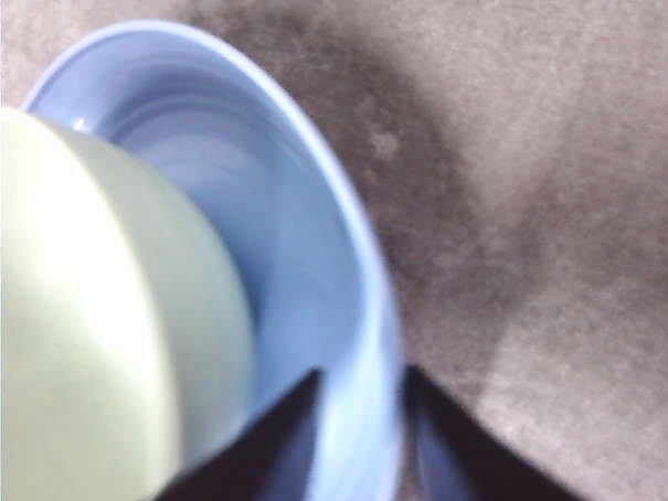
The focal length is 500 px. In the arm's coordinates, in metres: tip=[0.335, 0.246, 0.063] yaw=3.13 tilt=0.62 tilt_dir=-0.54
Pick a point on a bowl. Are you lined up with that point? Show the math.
Bowl: pixel (87, 332)
Going straight down, the gripper lands at: (415, 357)
Gap right in the image ≈ -0.115 m
Gap up in the image ≈ -0.001 m
Image right, in the arm's axes = (cos(yaw), sin(yaw)) = (cos(3.13), sin(3.13)) = (-1.000, 0.012)
Image up, in the arm's axes = (-sin(yaw), cos(yaw)) = (-0.012, -1.000)
Move = gap right × image right + gap up × image up = -0.115 × (-1.000, 0.012) + (-0.001) × (-0.012, -1.000) = (0.115, 0.000) m
New position = tip + move = (0.335, 0.246) + (0.115, 0.000) = (0.450, 0.246) m
Distance to move = √(0.115² + 0.000²) = 0.115 m
Lined up (within 0.02 m)? 0.115 ≥ 0.02, so no
